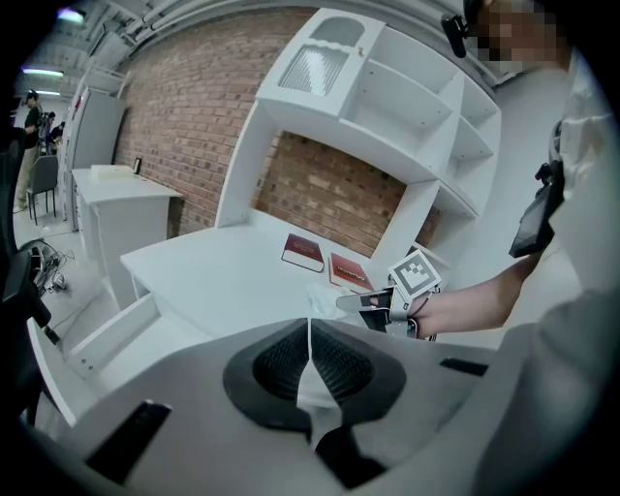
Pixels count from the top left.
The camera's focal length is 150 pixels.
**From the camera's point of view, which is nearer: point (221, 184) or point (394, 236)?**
Point (394, 236)

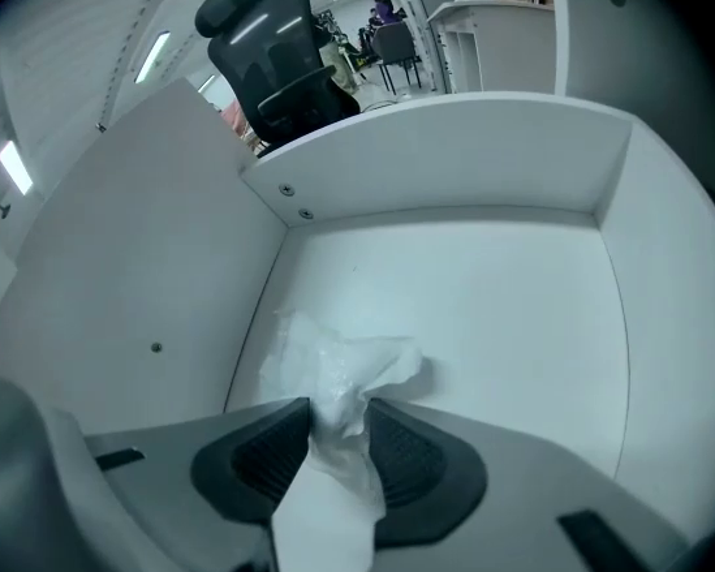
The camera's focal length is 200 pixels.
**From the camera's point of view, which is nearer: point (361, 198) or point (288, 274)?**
Point (361, 198)

